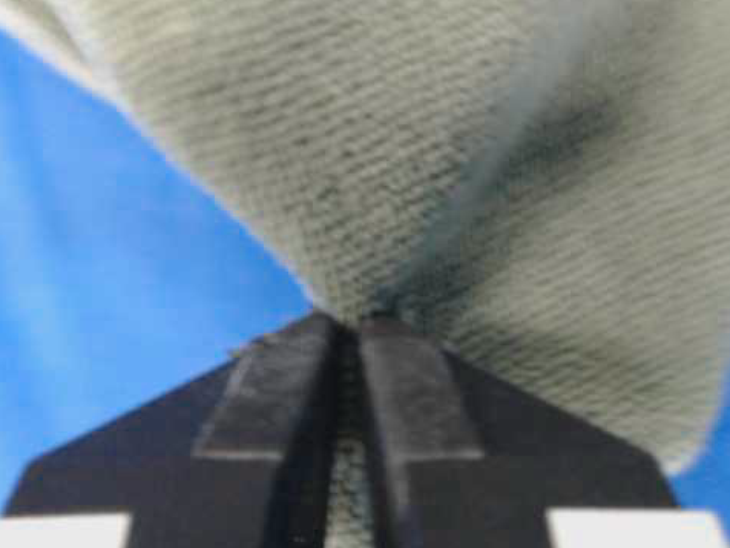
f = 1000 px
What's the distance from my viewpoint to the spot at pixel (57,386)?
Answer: 17.9 cm
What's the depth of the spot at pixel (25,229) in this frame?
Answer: 17.4 cm
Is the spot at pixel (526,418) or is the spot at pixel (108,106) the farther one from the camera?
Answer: The spot at pixel (108,106)
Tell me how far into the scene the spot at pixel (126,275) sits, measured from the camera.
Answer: 17.4 cm
